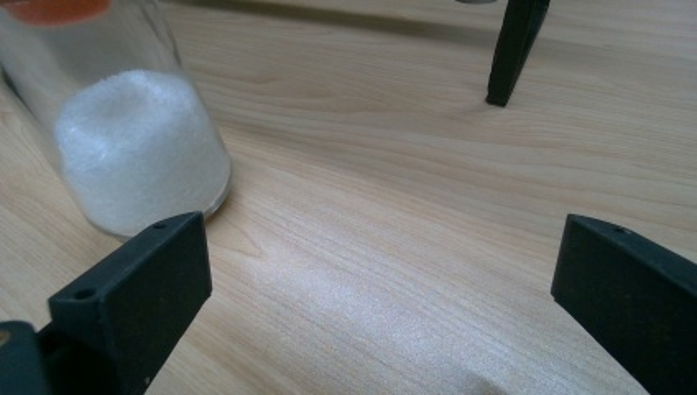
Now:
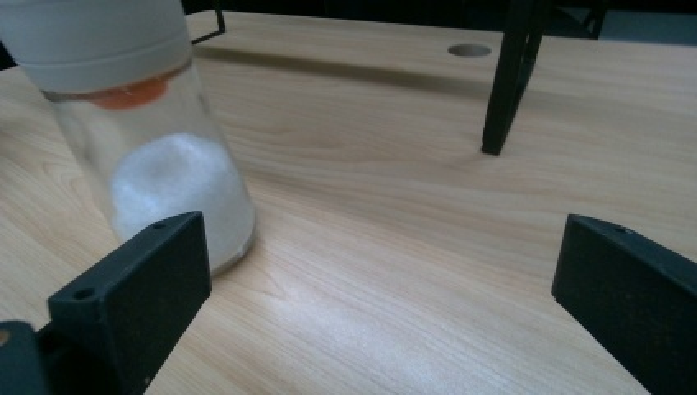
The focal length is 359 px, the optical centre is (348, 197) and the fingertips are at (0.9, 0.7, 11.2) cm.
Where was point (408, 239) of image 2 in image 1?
[402, 195]
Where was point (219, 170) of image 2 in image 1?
[183, 109]
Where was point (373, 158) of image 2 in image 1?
[367, 109]
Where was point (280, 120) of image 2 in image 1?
[265, 67]
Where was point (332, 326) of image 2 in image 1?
[314, 289]
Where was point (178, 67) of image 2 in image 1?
out of view
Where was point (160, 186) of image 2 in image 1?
[112, 128]
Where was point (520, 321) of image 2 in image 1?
[525, 284]
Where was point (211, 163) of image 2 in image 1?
[173, 102]
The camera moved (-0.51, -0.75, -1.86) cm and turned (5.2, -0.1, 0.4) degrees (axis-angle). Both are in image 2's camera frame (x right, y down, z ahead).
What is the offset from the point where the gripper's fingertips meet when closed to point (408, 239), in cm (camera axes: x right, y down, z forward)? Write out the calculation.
Match in image 1: (402, 195)
Lens distortion: small
Corrected for the turn = (402, 195) rotated by (-5.2, 0.1, -0.4) degrees = (403, 227)
Parallax in y = 227 − 239 = -12 px
Pixels from centre = 227 − 197 = 30 px
Depth = (focal length × move down − pixels from centre × move ahead) ÷ parallax = (359 × (-0.75) − 30 × (-1.86)) ÷ (-12) = (-269.25 − (-55.8)) ÷ (-12) = -213.45 ÷ (-12) = 17.8 cm
Right of the camera = (x − centre x) × depth ÷ focal length = (408 − 348) × 17.8 ÷ 359 = 3.0 cm
Down from the camera = (y − centre y) × depth ÷ focal length = (239 − 197) × 17.8 ÷ 359 = 2.1 cm
Offset = (right, down, depth) − fingertips = (3.0, 2.1, 17.8) − (0.9, 0.7, 11.2) = (2.1, 1.4, 6.6) cm
Is that point where the fingertips would close? no
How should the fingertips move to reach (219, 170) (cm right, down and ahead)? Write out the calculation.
Match in image 1: (183, 109)
Lens distortion: small
Corrected for the turn = (183, 109) rotated by (-5.2, 0.1, -0.4) degrees = (186, 144)
Parallax in x = 186 − 219 = -33 px
Pixels from centre = 186 − 348 = -162 px
Depth = (focal length × move right − pixels from centre × move ahead) ÷ parallax = (359 × (-0.51) − (-162) × (-1.86)) ÷ (-33) = (-183.09 − 301.32) ÷ (-33) = -484.41 ÷ (-33) = 14.7 cm
Right of the camera = (x − centre x) × depth ÷ focal length = (219 − 348) × 14.7 ÷ 359 = -5.3 cm
Down from the camera = (y − centre y) × depth ÷ focal length = (170 − 197) × 14.7 ÷ 359 = -1.1 cm
Offset = (right, down, depth) − fingertips = (-5.3, -1.1, 14.7) − (0.9, 0.7, 11.2) = (-6.2, -1.8, 3.5) cm
Is that point where the fingertips would close? no
